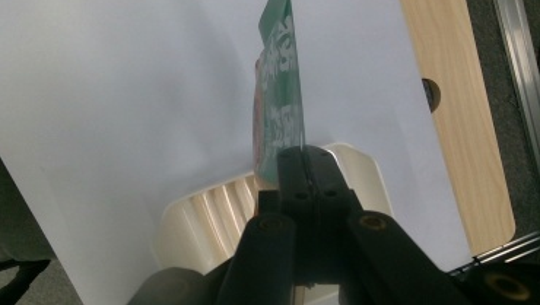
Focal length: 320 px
Between the packet near (279, 95) and the white tray near (206, 213), the one more in the foreground is the packet.
Along the camera's viewing axis, point (444, 137) is 42 centimeters out.
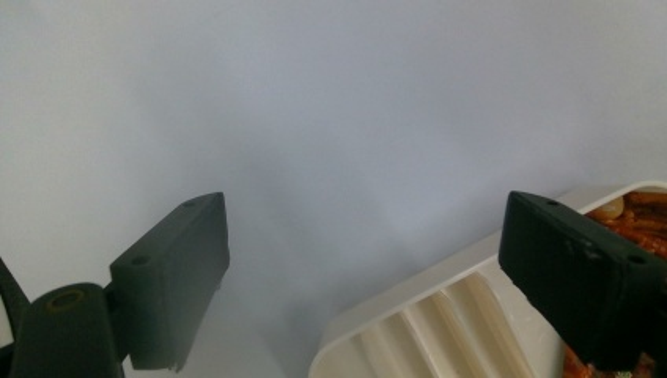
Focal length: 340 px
Along the camera's viewing axis, the tray near (441, 331) is 22 centimeters out.
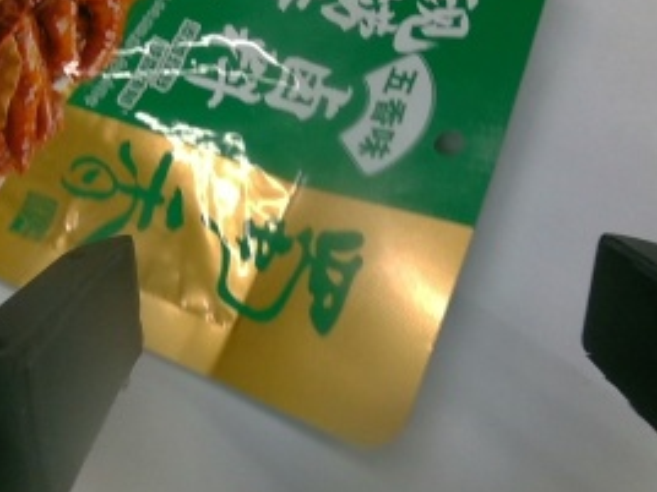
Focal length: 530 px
Along the camera's viewing axis, the pouch near (285, 228) is 15 centimeters out.
